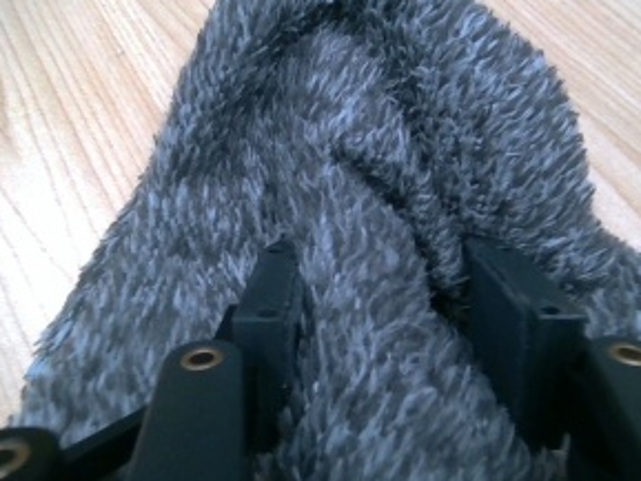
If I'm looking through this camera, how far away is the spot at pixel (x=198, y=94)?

About 10 centimetres.

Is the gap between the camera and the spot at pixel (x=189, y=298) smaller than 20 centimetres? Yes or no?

Yes.

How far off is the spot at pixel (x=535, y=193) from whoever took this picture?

Depth: 9 centimetres.

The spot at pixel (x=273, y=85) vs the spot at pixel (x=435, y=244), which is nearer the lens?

The spot at pixel (x=435, y=244) is nearer.

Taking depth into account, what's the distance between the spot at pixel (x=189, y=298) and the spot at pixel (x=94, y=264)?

About 2 centimetres.

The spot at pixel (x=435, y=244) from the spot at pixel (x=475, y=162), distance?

About 2 centimetres.

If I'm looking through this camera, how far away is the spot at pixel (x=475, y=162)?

Close to 9 centimetres.

